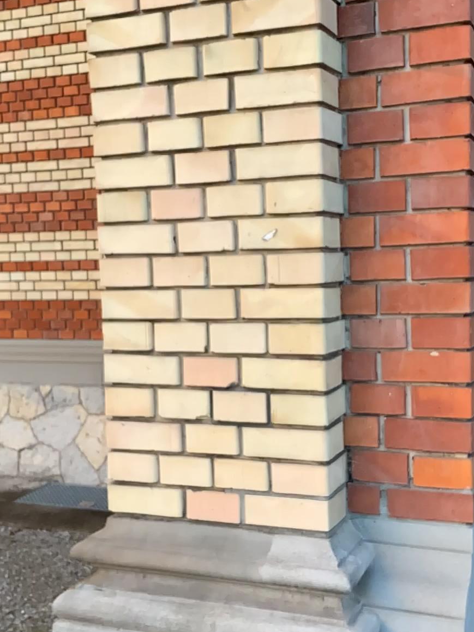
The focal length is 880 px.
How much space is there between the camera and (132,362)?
186 cm

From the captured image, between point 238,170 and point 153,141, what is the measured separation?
8.0 inches

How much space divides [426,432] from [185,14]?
97 cm

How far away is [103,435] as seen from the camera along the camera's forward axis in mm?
1917

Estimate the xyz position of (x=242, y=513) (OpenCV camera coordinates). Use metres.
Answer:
(0.01, 0.40, 1.78)

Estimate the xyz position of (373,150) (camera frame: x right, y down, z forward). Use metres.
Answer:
(0.28, -0.33, 1.75)

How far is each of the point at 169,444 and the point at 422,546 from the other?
1.83 feet

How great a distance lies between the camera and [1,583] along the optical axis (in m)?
4.38

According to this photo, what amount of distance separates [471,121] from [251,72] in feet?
1.47

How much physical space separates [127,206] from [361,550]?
84 cm

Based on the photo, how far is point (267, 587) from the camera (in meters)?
1.72

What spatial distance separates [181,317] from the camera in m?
1.81

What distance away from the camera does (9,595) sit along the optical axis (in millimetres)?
4238

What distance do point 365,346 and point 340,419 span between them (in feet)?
0.54

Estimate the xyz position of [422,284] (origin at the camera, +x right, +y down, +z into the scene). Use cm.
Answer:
(37, -6, 173)

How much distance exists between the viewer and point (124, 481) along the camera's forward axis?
190cm

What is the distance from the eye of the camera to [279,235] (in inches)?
67.0

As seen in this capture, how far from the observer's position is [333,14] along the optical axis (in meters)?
1.76
